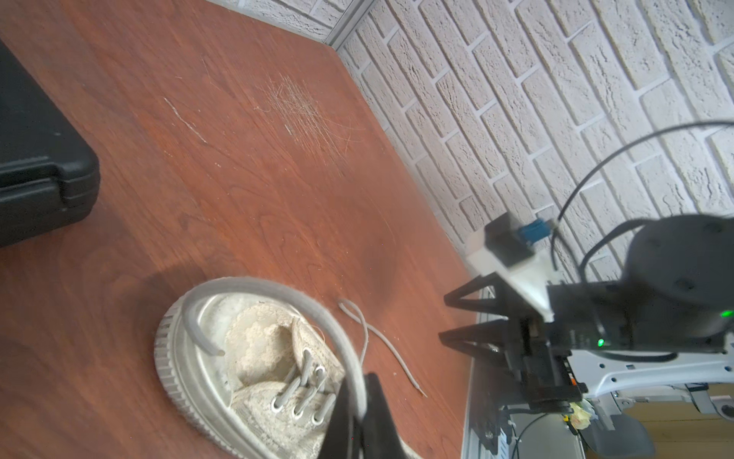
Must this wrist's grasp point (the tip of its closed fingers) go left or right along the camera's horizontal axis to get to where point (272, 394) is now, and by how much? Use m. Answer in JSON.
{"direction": "left", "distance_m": 0.058}

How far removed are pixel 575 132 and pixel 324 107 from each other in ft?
1.665

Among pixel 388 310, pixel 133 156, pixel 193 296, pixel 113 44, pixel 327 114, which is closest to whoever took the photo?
pixel 193 296

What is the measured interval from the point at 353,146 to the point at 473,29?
0.353m

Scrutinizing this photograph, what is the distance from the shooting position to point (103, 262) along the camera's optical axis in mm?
175

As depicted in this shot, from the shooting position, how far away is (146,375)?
168 millimetres

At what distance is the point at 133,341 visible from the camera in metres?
0.170

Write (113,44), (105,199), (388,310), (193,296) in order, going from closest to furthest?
(193,296) < (105,199) < (113,44) < (388,310)

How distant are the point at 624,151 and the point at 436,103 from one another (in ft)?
1.254

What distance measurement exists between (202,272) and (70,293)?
75 millimetres

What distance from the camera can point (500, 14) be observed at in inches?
20.18

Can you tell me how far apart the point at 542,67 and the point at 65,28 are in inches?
27.34

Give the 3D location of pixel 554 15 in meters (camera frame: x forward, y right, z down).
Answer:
(0.477, 0.358, -0.386)

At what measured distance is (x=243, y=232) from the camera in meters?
0.259

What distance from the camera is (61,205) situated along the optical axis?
14.2 cm

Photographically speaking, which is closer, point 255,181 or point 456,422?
point 255,181

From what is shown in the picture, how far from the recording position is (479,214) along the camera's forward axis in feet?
2.176

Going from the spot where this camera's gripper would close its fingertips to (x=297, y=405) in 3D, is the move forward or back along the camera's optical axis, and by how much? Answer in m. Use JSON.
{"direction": "forward", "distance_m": 0.079}

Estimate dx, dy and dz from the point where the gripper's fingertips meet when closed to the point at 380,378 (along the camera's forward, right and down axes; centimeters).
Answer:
(21.3, 2.3, 10.9)

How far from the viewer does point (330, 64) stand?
1.905 feet

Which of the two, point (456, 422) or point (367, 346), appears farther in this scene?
point (456, 422)

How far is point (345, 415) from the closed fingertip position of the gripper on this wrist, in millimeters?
22

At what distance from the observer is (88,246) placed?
173mm

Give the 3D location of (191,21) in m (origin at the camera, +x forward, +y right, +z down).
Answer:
(0.328, -0.218, -0.259)

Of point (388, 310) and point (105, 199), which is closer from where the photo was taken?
point (105, 199)

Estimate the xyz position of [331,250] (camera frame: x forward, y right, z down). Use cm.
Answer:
(33.8, -3.9, 1.7)

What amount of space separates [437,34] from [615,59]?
0.332m
